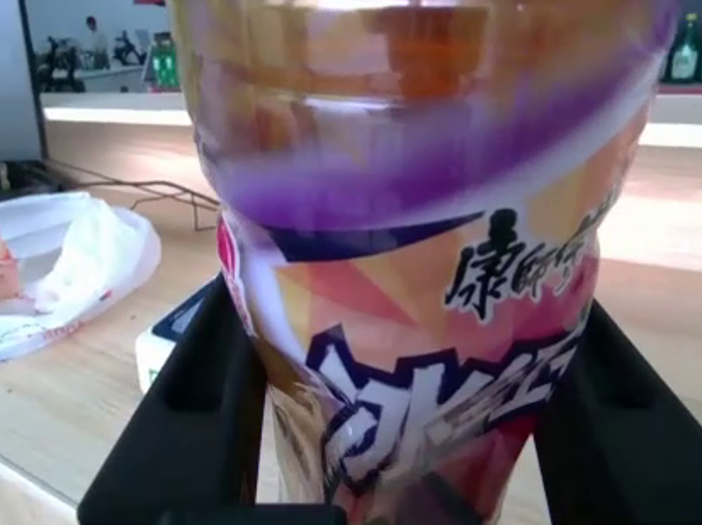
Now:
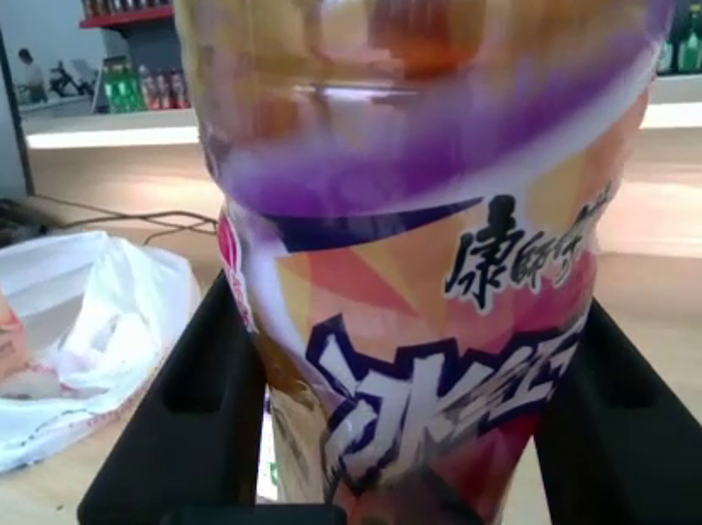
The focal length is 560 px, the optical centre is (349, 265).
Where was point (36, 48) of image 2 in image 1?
[100, 17]
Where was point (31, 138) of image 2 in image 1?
[51, 111]
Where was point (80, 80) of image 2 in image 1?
[141, 50]
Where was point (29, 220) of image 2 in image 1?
[49, 179]
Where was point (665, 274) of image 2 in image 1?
hidden
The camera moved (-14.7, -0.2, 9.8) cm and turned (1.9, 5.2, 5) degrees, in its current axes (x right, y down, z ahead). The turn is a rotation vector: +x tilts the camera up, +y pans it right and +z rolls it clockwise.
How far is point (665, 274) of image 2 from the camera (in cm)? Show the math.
In image 1: hidden, so can't triangulate
Depth ≈ 53.1 cm
